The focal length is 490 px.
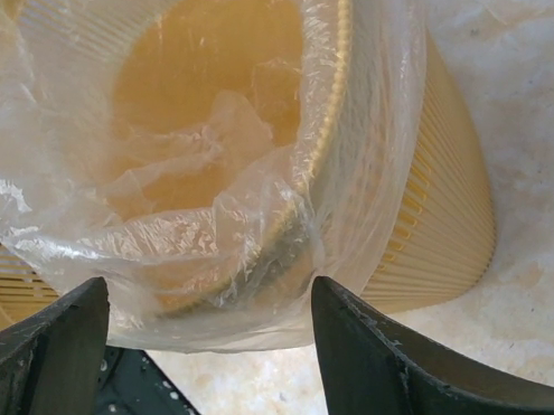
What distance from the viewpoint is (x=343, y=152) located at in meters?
0.129

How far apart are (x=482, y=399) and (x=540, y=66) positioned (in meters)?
0.395

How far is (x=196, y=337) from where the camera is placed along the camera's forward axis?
14.2 cm

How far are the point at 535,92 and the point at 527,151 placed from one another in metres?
0.047

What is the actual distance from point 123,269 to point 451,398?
0.100 metres

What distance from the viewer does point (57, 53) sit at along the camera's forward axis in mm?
263

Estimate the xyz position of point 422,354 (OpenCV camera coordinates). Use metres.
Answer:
(0.027, 0.027, 0.092)

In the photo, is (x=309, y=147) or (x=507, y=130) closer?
(x=309, y=147)

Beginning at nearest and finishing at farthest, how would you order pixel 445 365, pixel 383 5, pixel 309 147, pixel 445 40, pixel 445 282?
pixel 445 365
pixel 309 147
pixel 383 5
pixel 445 282
pixel 445 40

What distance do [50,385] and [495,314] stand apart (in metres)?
0.350

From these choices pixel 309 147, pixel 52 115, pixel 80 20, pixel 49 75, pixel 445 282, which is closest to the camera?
pixel 309 147

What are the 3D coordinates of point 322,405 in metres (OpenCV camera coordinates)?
(0.040, 0.174, 0.428)

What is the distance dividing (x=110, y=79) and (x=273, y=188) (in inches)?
7.54

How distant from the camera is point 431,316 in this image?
0.396m

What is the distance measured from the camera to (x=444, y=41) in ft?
1.442

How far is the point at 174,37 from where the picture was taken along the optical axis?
0.279 meters

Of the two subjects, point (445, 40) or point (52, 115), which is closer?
point (52, 115)

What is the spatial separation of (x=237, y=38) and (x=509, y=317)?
0.274 m

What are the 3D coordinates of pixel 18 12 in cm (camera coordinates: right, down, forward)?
(-14.7, -11.1, 26.2)

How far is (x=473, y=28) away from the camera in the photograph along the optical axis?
1.402 feet

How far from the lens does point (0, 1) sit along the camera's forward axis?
0.860 feet

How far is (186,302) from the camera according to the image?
0.132 metres

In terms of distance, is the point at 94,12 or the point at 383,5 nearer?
the point at 383,5
